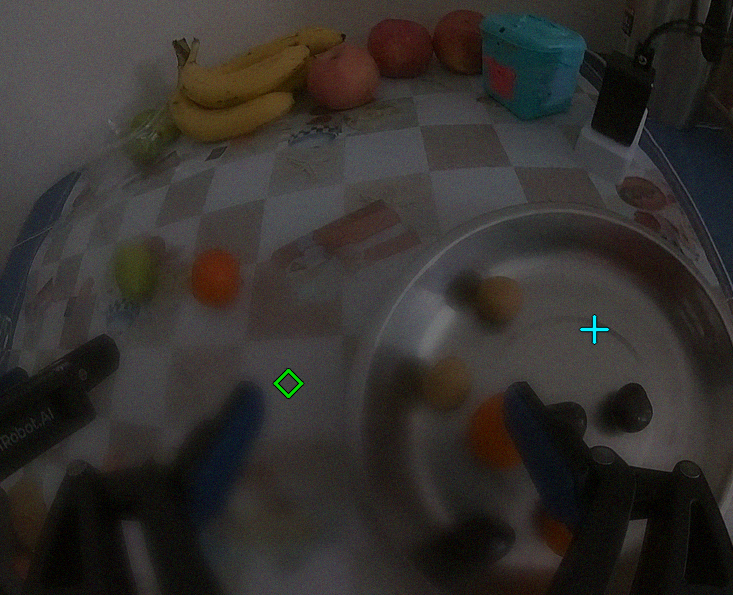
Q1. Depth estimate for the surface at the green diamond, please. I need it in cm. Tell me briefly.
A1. Roughly 19.6 centimeters from the viewpoint.

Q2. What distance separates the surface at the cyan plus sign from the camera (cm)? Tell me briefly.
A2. Roughly 17.1 centimeters.

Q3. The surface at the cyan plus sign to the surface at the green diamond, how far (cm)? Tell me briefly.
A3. I get 18.7 centimeters.

